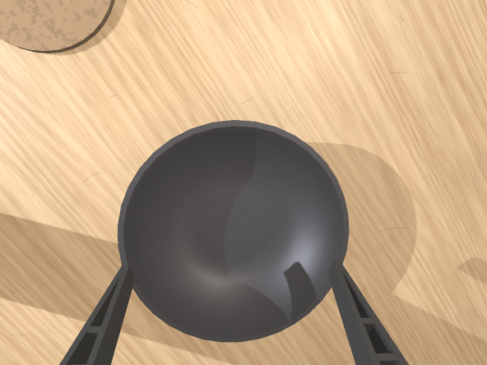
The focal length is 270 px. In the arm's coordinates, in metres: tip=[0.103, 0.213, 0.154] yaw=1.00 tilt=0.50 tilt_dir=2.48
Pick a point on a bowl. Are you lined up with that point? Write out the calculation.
Bowl: at (233, 230)
Going straight down, the gripper lands at: (227, 230)
Gap right in the picture: about 0.004 m
Gap up in the picture: about 0.000 m
Picture right, in the arm's axes = (cos(yaw), sin(yaw)) = (cos(1.00), sin(1.00)) = (0.540, 0.841)
Picture up, in the arm's axes = (-sin(yaw), cos(yaw)) = (-0.841, 0.540)
Move = gap right * picture right + gap up * picture up = 0.004 * (0.540, 0.841) + 0.000 * (-0.841, 0.540) = (0.002, 0.003) m
Target = tip + move = (0.103, 0.213) + (0.002, 0.003) = (0.105, 0.216) m
Length of the move = sqrt(0.002^2 + 0.003^2) = 0.004 m
Lined up (within 0.02 m)? 0.004 < 0.02, so yes
